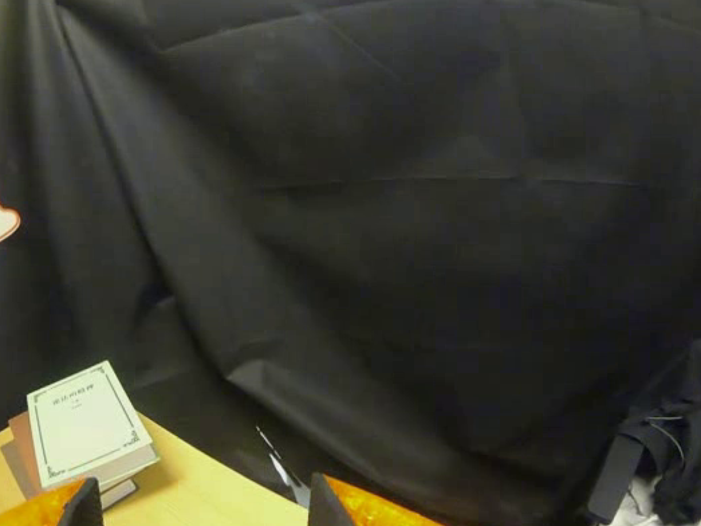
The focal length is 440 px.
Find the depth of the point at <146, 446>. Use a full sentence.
From the lens, the point at <146, 446> is about 48.4 centimetres away.
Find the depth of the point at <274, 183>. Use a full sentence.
From the lens, the point at <274, 183> is about 77.1 centimetres away.
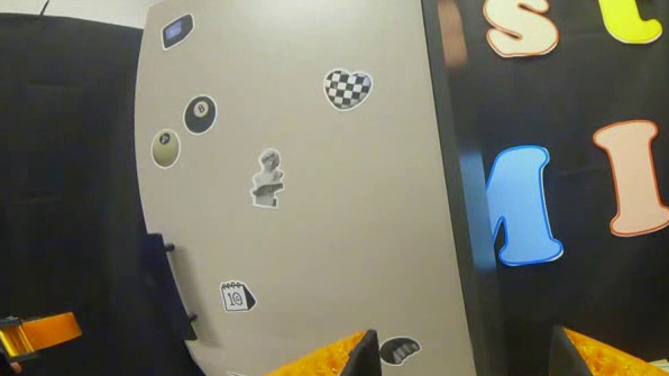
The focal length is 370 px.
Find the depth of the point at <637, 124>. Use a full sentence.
From the lens, the point at <637, 124> is about 61.5 centimetres away.
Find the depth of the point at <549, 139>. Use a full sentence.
From the lens, the point at <549, 139> is about 69.5 centimetres away.
